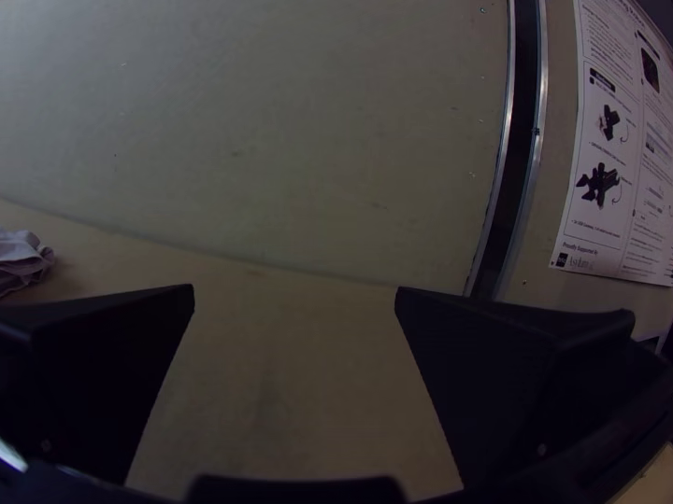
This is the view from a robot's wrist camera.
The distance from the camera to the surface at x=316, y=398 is 0.275 metres.
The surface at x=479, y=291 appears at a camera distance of 0.637 metres.
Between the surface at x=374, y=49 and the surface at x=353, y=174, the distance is 0.233 metres.
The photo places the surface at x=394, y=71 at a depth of 0.503 metres.
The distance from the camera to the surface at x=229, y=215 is 0.545 metres.
